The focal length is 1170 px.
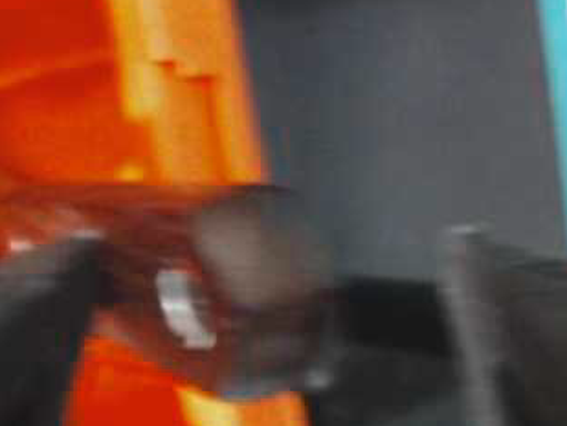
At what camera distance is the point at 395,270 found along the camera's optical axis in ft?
1.23

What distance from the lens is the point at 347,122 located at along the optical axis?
38.0cm

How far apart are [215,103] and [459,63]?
0.16 m

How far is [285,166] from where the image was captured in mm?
407

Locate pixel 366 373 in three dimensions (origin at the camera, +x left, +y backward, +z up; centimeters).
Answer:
(-2.8, -39.5, -5.4)

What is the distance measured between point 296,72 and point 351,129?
0.101 ft

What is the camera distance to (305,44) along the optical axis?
0.39 m

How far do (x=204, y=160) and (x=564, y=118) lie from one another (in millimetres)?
151

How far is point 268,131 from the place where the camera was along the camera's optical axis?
41.1 cm

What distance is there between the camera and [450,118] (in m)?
0.35

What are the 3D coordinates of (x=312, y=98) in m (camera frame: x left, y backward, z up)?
(-0.010, -0.391, 0.038)

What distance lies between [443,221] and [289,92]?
77 mm

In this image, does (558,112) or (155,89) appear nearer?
(155,89)

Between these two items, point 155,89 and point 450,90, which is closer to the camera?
point 155,89

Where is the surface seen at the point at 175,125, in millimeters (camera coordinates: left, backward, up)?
(18, -191, 14)

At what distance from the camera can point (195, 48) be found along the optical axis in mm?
191

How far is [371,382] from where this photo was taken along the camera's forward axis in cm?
39.4

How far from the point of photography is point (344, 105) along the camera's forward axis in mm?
379

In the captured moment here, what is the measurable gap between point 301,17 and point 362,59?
3.1cm
